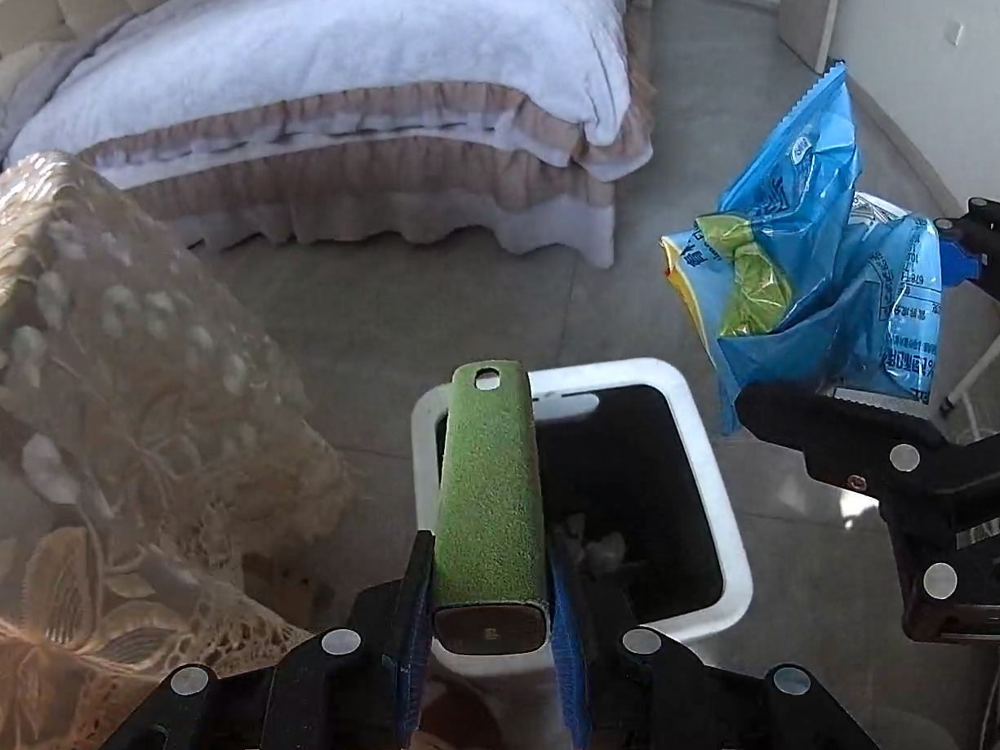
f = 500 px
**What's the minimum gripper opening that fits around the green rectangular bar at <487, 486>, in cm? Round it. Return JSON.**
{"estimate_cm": 2}

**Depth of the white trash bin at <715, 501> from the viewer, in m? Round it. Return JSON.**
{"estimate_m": 0.30}

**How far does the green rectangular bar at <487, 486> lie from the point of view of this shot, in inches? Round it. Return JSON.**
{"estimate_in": 5}

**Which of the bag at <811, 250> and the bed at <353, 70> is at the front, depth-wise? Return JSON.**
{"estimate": "bag"}

